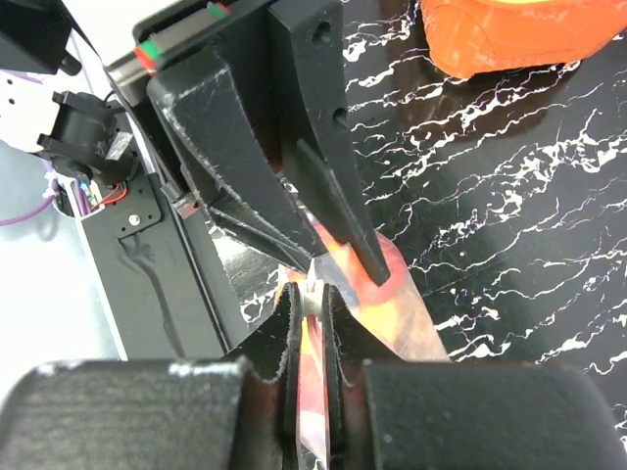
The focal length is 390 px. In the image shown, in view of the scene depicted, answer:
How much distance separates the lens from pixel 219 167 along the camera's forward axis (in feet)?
0.403

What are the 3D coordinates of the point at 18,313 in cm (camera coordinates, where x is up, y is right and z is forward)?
(-10.2, -40.9, 51.8)

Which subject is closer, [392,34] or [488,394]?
[488,394]

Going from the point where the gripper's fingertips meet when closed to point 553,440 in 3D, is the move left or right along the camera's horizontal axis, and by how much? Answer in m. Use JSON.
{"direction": "right", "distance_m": 0.020}

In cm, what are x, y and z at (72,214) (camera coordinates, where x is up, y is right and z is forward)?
(3.4, -34.6, 53.8)

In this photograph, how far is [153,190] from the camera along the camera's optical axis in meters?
0.530

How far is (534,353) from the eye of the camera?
466mm

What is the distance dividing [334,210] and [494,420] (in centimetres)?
14.0

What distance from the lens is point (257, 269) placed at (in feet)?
1.664

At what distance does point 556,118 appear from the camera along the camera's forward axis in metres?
0.514

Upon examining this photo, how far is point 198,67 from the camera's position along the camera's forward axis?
0.104 metres

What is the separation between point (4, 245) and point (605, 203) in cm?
82.0

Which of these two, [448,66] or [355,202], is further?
[448,66]

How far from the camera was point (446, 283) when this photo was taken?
487 millimetres

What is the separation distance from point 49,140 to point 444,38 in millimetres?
463

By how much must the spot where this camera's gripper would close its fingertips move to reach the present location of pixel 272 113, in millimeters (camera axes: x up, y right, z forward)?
(71, -17, 8)

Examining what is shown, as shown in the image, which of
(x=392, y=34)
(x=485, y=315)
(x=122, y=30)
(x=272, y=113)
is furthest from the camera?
(x=392, y=34)

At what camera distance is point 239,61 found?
123 millimetres

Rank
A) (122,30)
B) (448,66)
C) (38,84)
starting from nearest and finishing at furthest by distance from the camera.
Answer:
(122,30) → (38,84) → (448,66)

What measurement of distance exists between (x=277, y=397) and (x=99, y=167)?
18.29 inches

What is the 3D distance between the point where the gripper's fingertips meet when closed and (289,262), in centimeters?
3.4

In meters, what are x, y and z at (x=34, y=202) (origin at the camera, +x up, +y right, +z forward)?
(0.053, -0.407, 0.546)

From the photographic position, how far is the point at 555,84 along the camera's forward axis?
0.522 metres

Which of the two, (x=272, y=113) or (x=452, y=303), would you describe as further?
(x=452, y=303)

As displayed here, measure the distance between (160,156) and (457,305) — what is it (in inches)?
16.65

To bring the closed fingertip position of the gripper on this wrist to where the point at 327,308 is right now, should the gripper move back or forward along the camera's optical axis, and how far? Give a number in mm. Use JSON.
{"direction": "back", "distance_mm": 33}

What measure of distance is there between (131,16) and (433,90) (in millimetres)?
495
